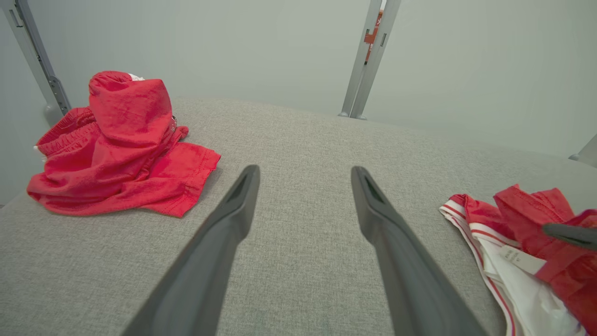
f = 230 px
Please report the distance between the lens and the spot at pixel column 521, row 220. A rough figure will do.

8 inches

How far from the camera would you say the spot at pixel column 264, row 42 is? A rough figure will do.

27 inches

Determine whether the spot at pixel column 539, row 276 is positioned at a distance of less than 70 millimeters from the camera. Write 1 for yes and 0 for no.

0

